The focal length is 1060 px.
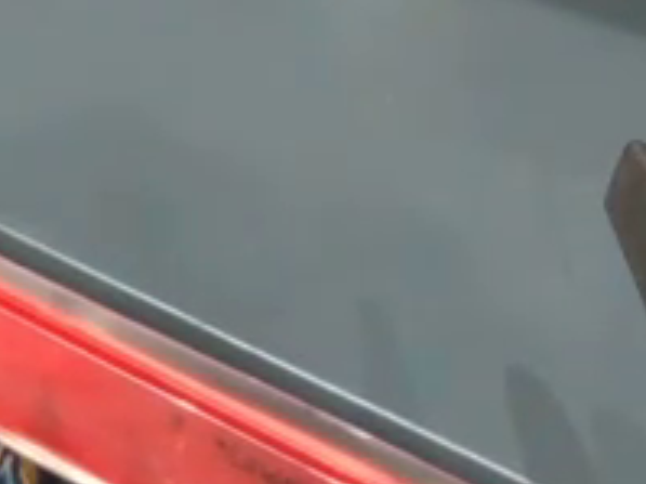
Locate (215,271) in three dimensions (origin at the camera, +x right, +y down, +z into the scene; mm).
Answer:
(-24, 7, 234)

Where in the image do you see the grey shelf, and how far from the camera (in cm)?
(173, 43), 27.3 cm

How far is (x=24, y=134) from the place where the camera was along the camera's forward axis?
24.9cm

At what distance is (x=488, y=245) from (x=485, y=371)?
0.108 feet

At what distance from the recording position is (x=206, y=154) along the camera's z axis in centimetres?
25.3

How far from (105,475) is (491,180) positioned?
0.370 feet

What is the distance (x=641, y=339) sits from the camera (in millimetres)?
237

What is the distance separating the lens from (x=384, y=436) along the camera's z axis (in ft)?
0.720

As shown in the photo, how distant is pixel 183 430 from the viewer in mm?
231

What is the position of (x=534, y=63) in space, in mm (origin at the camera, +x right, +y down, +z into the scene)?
(52, -45, 282)

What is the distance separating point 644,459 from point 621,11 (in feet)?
0.425

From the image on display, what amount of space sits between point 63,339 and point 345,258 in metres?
0.065

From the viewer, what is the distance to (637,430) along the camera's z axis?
22.4 centimetres

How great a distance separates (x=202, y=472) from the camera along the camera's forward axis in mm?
234

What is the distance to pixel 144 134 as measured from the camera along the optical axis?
0.833 feet
